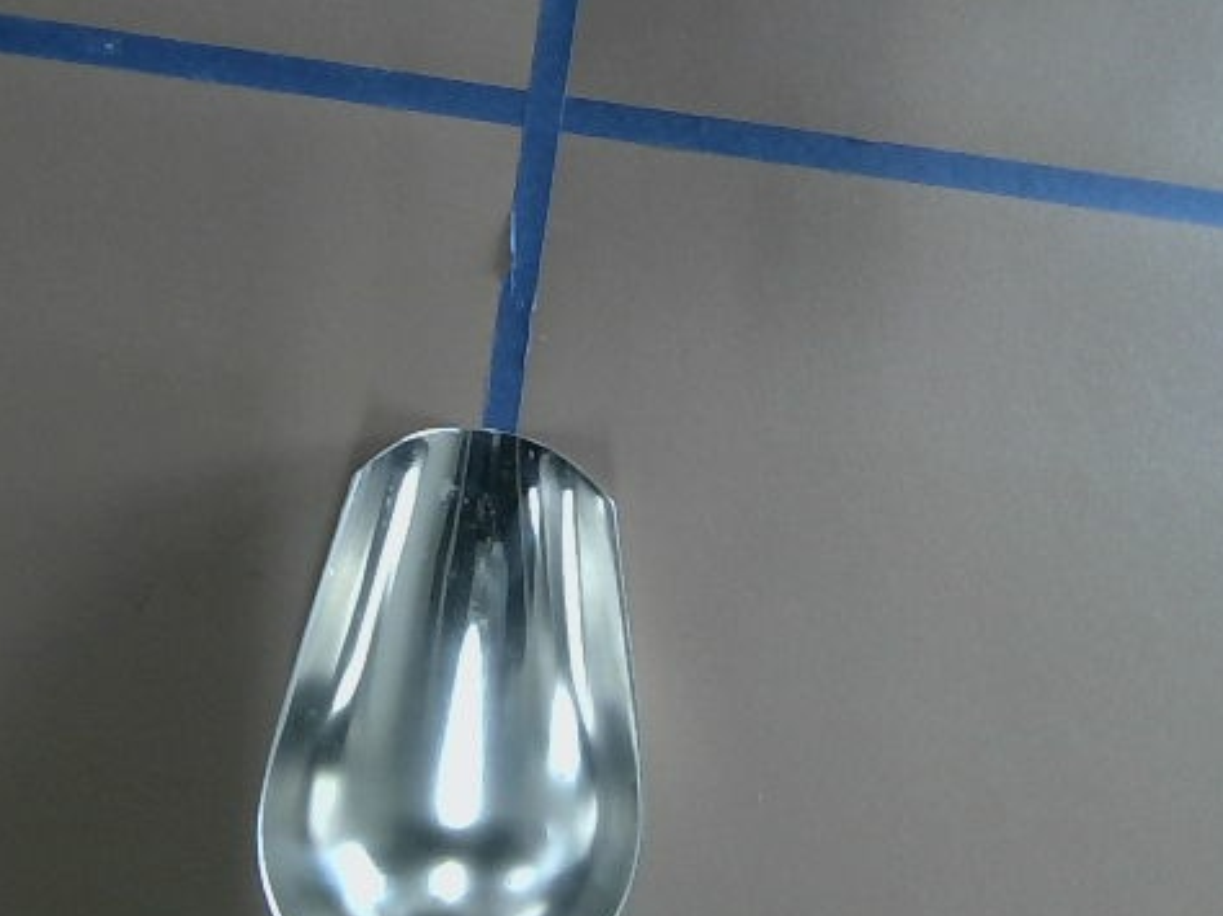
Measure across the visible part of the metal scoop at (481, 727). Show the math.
Physical span ≈ 9.5 cm
Endpoints: (279, 727), (636, 727)
Span in the image = 636 - 279 = 357 px
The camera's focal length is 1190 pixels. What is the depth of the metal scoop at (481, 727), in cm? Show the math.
Depth = focal length * physical span / span in the image = 1190 * 9.5 / 357 = 31.7 cm
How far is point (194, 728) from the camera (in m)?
0.338
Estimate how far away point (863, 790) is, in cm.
35.0
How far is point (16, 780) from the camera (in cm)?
33.7
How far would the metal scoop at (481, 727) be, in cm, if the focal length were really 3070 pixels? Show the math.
Depth = focal length * physical span / span in the image = 3070 * 9.5 / 357 = 81.7 cm
